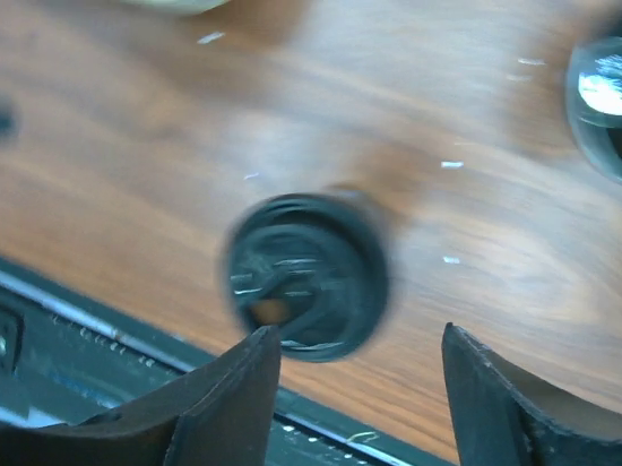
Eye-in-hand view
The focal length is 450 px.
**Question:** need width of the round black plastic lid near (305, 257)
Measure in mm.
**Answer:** 78 mm

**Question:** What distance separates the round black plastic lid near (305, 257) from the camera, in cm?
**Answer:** 20.5 cm

